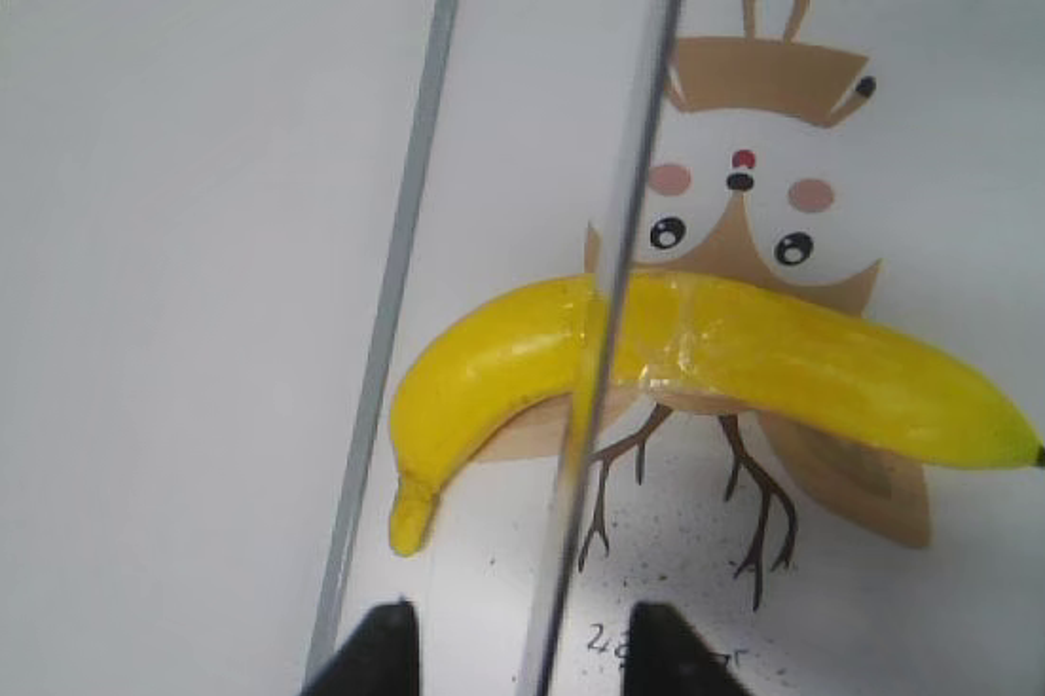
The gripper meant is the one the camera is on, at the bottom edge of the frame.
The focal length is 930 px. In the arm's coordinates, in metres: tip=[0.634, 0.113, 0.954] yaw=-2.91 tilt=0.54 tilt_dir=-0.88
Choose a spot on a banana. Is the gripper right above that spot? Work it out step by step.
Banana: at (786, 355)
Where the gripper would land: (653, 600)
Error right in the image ≈ 0.040 m
Error up in the image ≈ 0.070 m
Image right, in the arm's axes = (cos(yaw), sin(yaw)) = (cos(-2.91), sin(-2.91)) = (-0.973, -0.230)
Image up, in the arm's axes = (-sin(yaw), cos(yaw)) = (0.230, -0.973)
Move = error right × image right + error up × image up = 0.040 × (-0.973, -0.230) + 0.070 × (0.230, -0.973) = (-0.023, -0.077) m
Target = tip + move = (0.634, 0.113) + (-0.023, -0.077) = (0.611, 0.036) m
Distance to move = √((-0.023)² + (-0.077)²) = 0.080 m
Lined up (within 0.02 m)? 0.080 ≥ 0.02, so no
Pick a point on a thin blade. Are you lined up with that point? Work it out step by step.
Thin blade: at (621, 226)
Where the gripper would land: (653, 600)
Error right in the image ≈ -0.009 m
Error up in the image ≈ 0.119 m
Image right, in the arm's axes = (cos(yaw), sin(yaw)) = (cos(-2.91), sin(-2.91)) = (-0.973, -0.230)
Image up, in the arm's axes = (-sin(yaw), cos(yaw)) = (0.230, -0.973)
Move = error right × image right + error up × image up = -0.009 × (-0.973, -0.230) + 0.119 × (0.230, -0.973) = (0.036, -0.114) m
Target = tip + move = (0.634, 0.113) + (0.036, -0.114) = (0.670, -0.001) m
Distance to move = √(0.036² + (-0.114)²) = 0.120 m
Lined up (within 0.02 m)? 0.120 ≥ 0.02, so no
